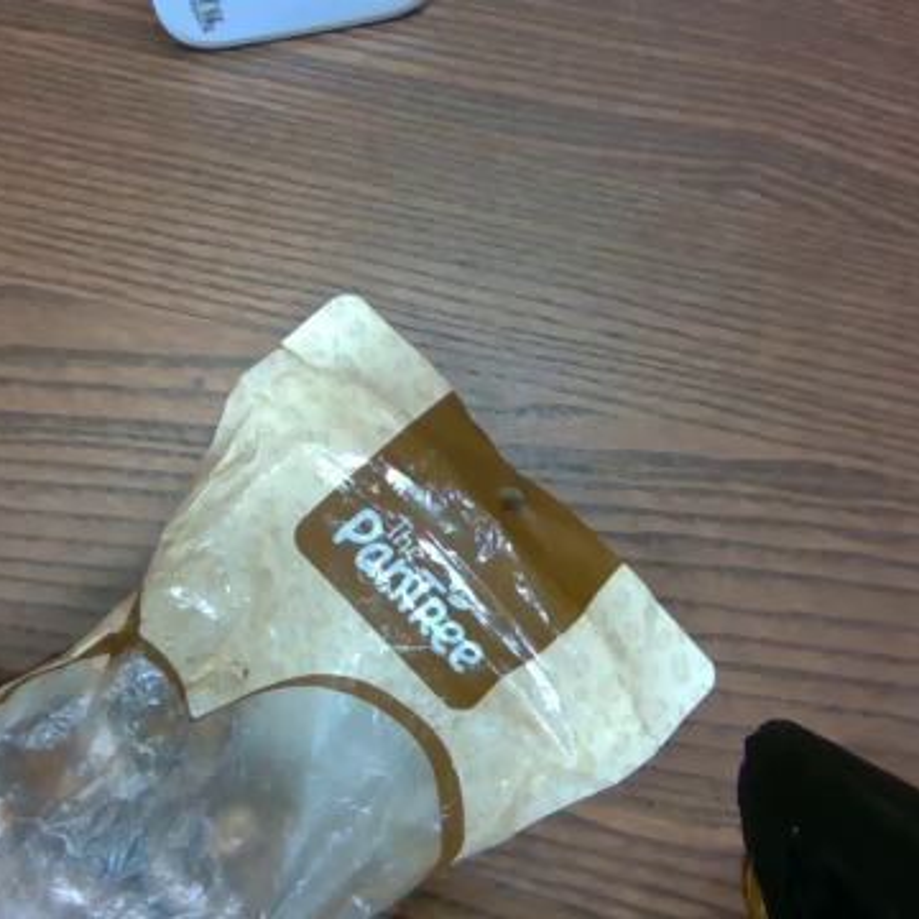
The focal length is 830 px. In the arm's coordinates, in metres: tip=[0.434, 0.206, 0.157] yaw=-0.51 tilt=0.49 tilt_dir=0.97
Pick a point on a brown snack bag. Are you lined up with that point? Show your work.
Brown snack bag: pixel (389, 667)
Where the gripper would land: (324, 612)
Gap right in the picture ≈ 0.018 m
Gap up in the picture ≈ -0.015 m
Picture right, in the arm's axes = (cos(yaw), sin(yaw)) = (cos(-0.51), sin(-0.51)) = (0.873, -0.488)
Picture up, in the arm's axes = (-sin(yaw), cos(yaw)) = (0.488, 0.873)
Move = gap right * picture right + gap up * picture up = 0.018 * (0.873, -0.488) + (-0.015) * (0.488, 0.873) = (0.008, -0.022) m
Target = tip + move = (0.434, 0.206) + (0.008, -0.022) = (0.442, 0.184) m
Length of the move = sqrt(0.008^2 + (-0.022)^2) = 0.023 m
Lined up (within 0.02 m)? 0.023 >= 0.02, so no
